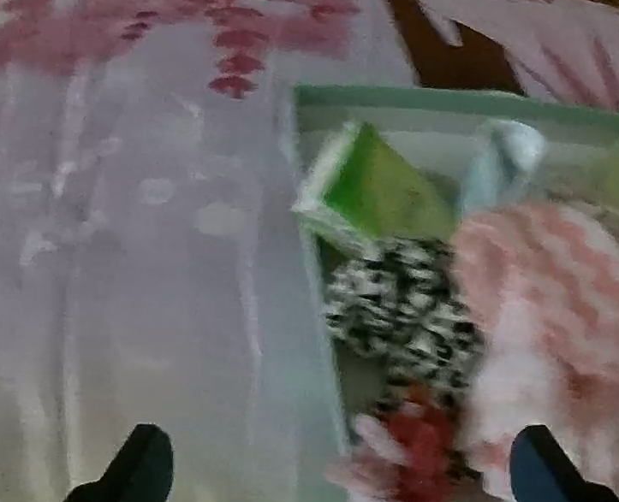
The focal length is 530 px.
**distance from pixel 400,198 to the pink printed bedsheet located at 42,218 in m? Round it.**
About 0.16 m

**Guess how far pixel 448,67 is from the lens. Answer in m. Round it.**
About 0.32 m

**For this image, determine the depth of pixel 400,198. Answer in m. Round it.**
About 0.20 m

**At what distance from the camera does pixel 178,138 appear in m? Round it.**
About 0.25 m

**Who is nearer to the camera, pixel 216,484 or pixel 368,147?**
Pixel 216,484

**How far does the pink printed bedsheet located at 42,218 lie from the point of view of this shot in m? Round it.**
About 0.21 m

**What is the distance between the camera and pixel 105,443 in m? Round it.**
About 0.17 m

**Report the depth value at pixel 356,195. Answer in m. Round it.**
About 0.19 m

